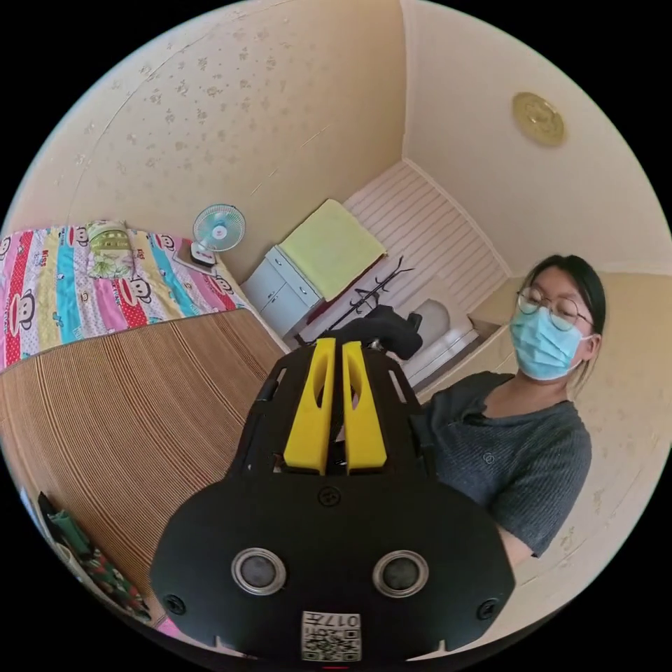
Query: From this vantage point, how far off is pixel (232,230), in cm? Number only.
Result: 131.1
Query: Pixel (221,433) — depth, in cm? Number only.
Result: 70.7
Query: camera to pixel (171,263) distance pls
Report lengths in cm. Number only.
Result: 106.4
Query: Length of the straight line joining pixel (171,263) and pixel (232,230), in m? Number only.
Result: 0.550
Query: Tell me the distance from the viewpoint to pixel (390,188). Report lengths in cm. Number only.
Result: 250.7
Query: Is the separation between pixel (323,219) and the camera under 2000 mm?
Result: Nope.
